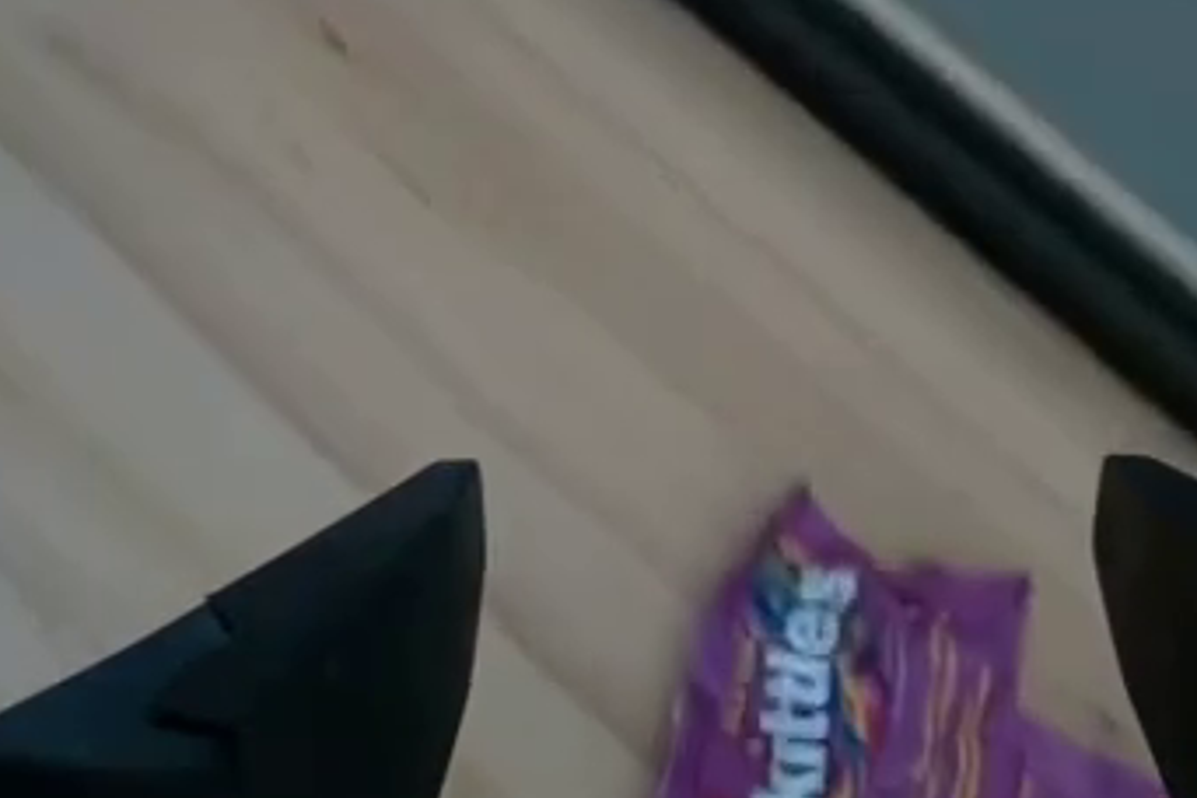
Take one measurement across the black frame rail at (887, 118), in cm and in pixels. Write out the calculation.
Actual span ~ 2.3 cm
Edges: (861, 150), (928, 70)
Apparent span = sqrt((928 - 861)**2 + (150 - 70)**2) = 104 px
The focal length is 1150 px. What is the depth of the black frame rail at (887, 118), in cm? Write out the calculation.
Distance from the camera = focal length * actual span / apparent span = 1150 * 2.3 / 104 = 25.4 cm
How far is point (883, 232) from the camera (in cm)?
26.1
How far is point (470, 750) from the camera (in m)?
0.213
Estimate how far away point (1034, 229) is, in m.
0.253
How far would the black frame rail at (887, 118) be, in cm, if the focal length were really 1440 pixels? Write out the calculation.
Distance from the camera = focal length * actual span / apparent span = 1440 * 2.3 / 104 = 31.8 cm
